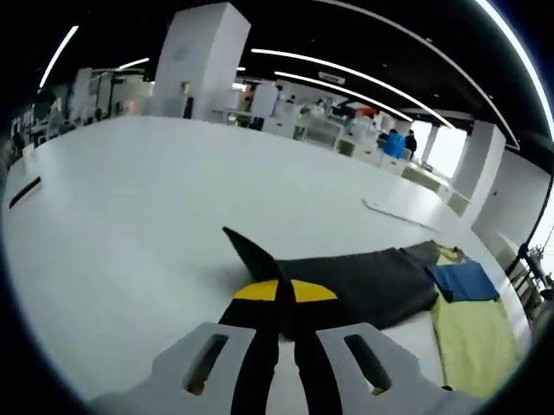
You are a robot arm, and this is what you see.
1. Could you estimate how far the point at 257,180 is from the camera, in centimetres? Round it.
40 cm
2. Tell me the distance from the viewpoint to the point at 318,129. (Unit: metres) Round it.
2.08 m
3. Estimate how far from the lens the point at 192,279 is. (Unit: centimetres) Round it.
16 cm
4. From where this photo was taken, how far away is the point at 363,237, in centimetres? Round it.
30 cm
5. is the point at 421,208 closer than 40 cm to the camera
nope
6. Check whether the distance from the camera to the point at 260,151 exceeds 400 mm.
yep
